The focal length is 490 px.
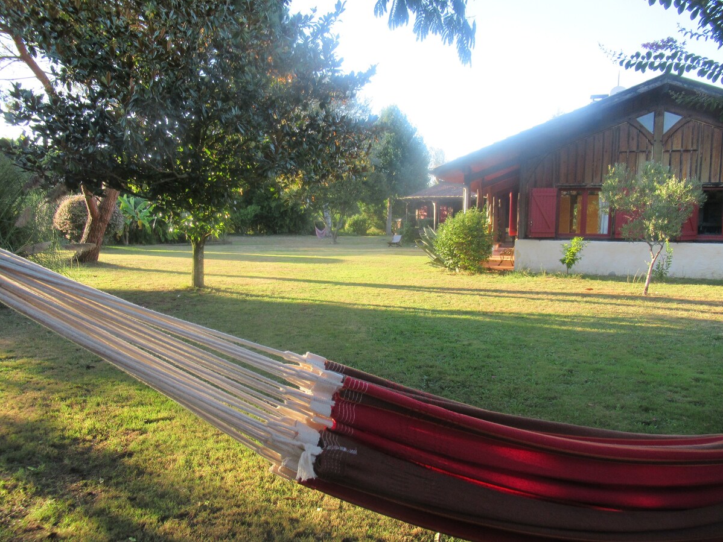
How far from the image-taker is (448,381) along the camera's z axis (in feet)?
12.0

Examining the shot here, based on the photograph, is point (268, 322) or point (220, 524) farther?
point (268, 322)

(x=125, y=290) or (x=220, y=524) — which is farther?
(x=125, y=290)

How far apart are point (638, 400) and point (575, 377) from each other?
21.5 inches

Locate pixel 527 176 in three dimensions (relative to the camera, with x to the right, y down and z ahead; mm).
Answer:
(3823, -2165, 11304)

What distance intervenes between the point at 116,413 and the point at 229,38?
3.57 meters

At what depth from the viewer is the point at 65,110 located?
455 centimetres

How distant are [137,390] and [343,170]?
12.6 ft

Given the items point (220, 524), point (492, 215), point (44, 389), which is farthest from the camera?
point (492, 215)

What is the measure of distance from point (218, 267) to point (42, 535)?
33.2 ft

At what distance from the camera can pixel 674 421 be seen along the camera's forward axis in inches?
118

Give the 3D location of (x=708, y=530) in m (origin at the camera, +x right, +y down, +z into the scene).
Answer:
(1.06, 0.79, 1.51)

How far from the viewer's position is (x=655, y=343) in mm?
4880

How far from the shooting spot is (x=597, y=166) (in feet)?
36.0

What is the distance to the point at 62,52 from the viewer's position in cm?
436

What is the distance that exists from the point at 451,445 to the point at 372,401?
257mm

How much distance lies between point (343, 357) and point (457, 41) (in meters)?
2.59

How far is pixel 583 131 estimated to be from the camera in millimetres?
10990

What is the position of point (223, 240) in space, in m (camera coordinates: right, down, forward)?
(-6.01, -1.32, 21.44)

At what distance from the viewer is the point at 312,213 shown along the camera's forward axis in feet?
84.8

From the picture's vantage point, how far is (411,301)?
728 cm

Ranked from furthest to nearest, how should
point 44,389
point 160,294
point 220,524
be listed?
1. point 160,294
2. point 44,389
3. point 220,524

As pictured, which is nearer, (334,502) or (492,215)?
(334,502)
